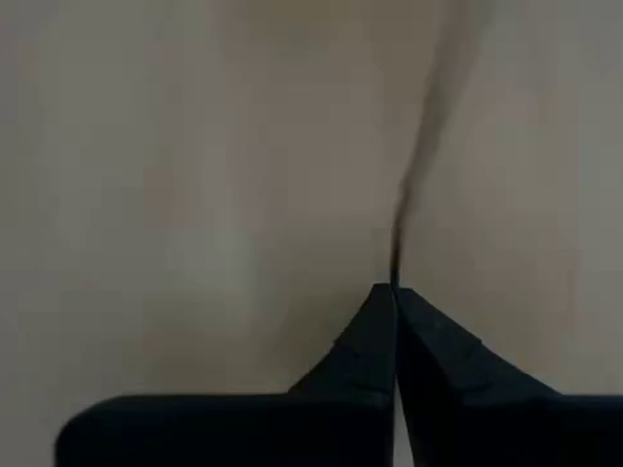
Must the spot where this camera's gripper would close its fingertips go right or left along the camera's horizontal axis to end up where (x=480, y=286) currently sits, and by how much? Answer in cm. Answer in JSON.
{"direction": "right", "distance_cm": 2.4}

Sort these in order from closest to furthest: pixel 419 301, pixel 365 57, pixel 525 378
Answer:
pixel 525 378, pixel 419 301, pixel 365 57

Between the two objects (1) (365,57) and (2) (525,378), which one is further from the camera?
(1) (365,57)

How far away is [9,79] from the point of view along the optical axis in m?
0.12

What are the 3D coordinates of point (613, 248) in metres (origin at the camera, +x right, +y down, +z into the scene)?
(0.083, 0.004, 0.108)

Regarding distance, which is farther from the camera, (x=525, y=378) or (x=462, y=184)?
(x=462, y=184)

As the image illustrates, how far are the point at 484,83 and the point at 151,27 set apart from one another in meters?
0.09

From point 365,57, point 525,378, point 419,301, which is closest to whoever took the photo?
point 525,378

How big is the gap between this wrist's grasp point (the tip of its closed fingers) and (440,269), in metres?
0.02

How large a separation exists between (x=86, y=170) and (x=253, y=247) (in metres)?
0.05

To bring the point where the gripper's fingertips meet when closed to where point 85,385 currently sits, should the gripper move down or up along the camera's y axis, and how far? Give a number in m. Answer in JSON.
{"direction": "down", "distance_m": 0.019}

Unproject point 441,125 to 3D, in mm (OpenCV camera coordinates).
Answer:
(36, -30, 114)

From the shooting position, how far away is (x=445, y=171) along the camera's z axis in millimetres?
112

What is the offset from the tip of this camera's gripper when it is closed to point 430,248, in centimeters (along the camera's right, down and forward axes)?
(1.1, -1.5, 0.3)

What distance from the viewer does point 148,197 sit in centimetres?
11.5

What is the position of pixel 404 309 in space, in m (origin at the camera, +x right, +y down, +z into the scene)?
(0.020, 0.016, 0.089)

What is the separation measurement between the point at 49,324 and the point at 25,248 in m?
0.02

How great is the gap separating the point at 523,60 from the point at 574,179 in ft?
0.12

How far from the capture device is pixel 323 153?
0.11 meters

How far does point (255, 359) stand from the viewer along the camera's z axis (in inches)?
4.29

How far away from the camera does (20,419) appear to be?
110 millimetres

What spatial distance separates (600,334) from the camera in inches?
4.17

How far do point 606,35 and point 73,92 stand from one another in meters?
0.15

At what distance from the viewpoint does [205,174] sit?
0.12m

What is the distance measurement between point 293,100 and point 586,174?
0.276 ft

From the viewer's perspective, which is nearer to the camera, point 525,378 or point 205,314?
point 525,378

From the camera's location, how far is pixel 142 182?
11.5 centimetres
